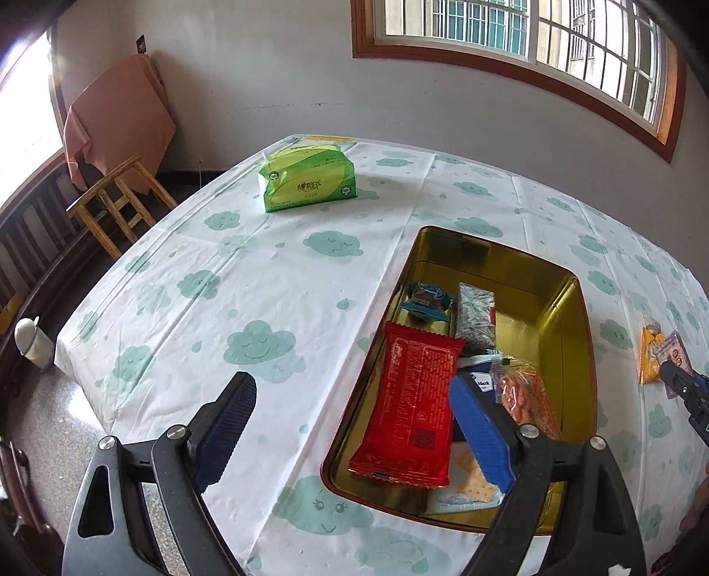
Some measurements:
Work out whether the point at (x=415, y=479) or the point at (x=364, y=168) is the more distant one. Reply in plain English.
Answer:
Farther: the point at (x=364, y=168)
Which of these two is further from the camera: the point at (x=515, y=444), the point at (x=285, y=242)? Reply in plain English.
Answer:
That would be the point at (x=285, y=242).
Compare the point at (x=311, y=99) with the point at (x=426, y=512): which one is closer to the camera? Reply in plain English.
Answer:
The point at (x=426, y=512) sits closer.
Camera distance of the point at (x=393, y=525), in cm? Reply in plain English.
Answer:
Roughly 13.6 cm from the viewpoint.
